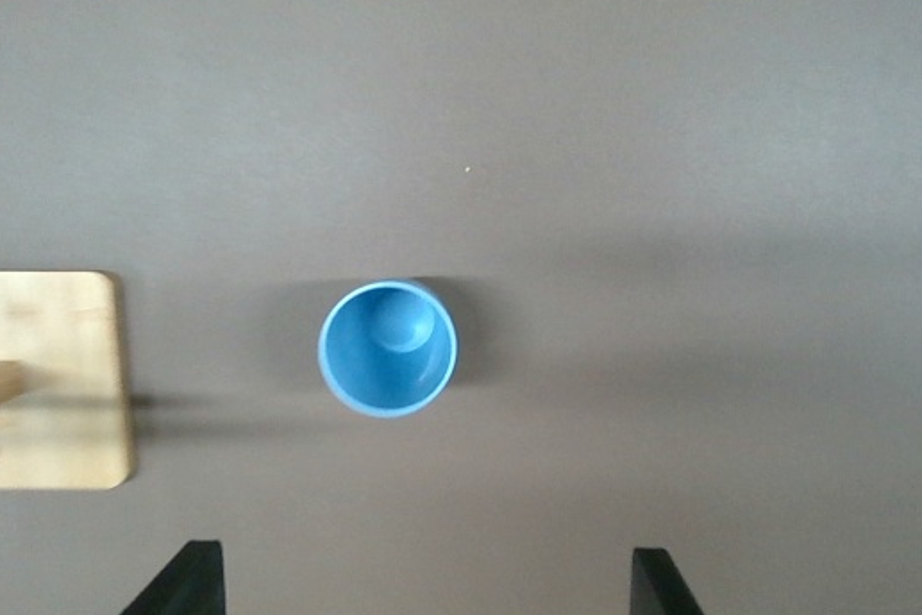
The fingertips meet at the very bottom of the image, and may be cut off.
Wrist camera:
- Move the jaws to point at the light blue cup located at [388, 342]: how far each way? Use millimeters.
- 50 mm to the left / 20 mm up
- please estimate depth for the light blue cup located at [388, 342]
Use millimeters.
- 495 mm
